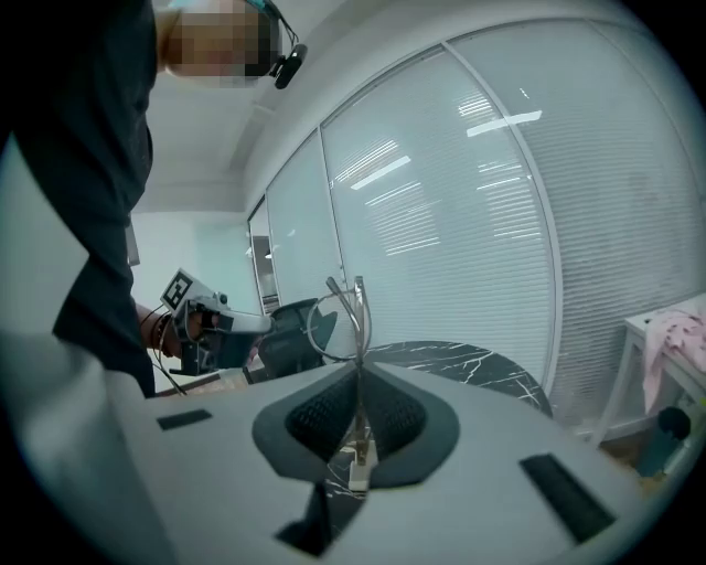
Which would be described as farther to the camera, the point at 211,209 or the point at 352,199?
the point at 211,209

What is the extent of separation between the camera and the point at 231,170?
7.698 feet

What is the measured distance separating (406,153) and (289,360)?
126.0 cm

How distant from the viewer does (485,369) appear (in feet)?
1.40

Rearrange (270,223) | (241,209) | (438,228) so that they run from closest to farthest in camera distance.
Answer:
(438,228) < (270,223) < (241,209)

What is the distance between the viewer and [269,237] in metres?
1.81

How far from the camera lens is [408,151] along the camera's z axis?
68.8 centimetres

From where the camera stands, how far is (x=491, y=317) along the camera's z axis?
0.56 m

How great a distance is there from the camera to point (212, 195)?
6.975ft

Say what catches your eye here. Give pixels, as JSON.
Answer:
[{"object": "thin metal-framed glasses", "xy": [361, 315]}]

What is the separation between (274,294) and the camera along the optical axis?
2.56m

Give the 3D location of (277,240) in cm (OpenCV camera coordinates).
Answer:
(-85.4, -43.0, 167.9)

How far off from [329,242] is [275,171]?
4.296ft

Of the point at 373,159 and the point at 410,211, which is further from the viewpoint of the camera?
the point at 373,159

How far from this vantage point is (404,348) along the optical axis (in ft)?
2.42

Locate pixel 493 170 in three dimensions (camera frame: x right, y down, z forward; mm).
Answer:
(543, -432, 472)

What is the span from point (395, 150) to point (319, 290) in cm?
105.9

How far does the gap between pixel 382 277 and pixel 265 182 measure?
2.04 meters
